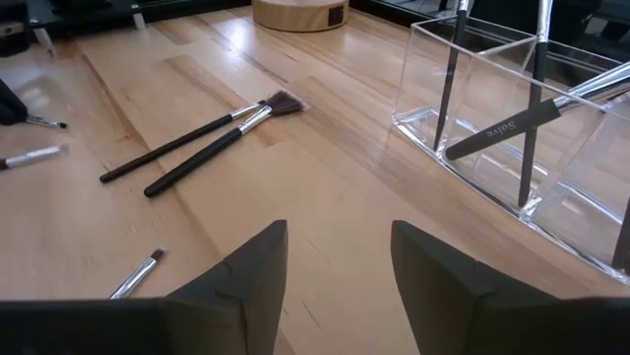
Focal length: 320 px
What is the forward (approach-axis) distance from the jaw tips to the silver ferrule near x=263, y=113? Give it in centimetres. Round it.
About 17cm.
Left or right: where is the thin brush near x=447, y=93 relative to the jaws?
Right.
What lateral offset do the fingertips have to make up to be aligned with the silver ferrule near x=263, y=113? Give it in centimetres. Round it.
5cm left.
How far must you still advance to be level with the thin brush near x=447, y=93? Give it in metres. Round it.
About 0.12m.
